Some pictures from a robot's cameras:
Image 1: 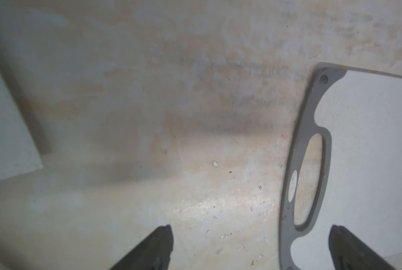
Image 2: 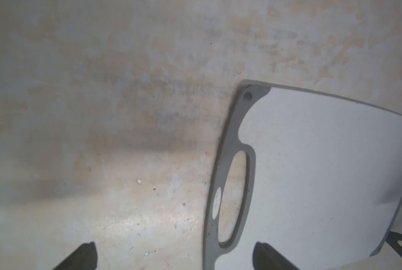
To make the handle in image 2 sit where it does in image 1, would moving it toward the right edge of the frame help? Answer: yes
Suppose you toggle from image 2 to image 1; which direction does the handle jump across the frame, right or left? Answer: right
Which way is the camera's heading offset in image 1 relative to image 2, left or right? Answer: left
